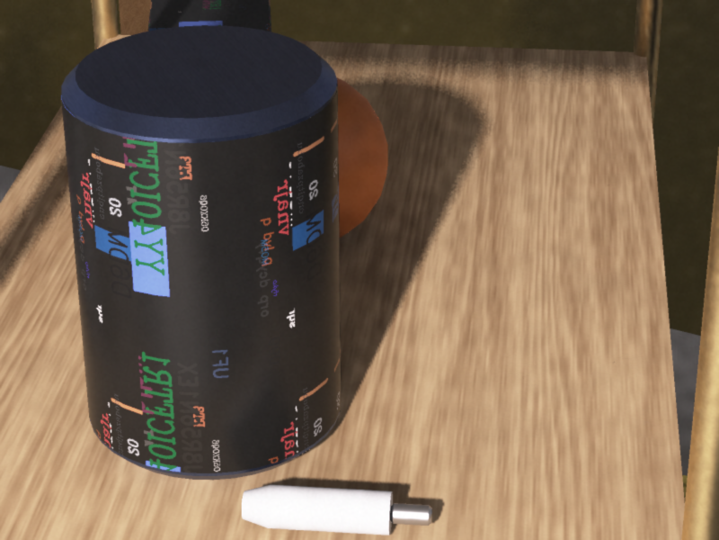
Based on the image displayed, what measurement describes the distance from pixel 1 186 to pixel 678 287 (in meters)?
1.590

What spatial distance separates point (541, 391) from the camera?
1.831 ft

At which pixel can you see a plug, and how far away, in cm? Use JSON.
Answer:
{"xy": [330, 509], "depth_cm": 48.9}

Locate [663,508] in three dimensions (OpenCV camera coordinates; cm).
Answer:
(8.3, 6.5, 50.5)

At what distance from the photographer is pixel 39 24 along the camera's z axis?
138.42 inches

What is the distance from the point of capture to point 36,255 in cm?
63.8

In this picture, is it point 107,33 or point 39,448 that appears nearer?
point 39,448

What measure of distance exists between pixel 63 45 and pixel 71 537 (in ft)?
9.853

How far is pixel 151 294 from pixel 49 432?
0.247 feet

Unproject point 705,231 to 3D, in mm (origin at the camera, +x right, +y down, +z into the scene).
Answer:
(514, -57, 2738)

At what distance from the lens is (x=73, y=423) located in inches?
21.40

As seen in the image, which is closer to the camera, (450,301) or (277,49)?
(277,49)

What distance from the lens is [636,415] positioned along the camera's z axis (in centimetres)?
54.6

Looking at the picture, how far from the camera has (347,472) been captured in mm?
521

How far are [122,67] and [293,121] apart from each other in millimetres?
55

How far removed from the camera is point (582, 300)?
0.608m

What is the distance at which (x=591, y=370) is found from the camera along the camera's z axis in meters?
0.569

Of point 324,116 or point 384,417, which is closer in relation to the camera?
point 324,116
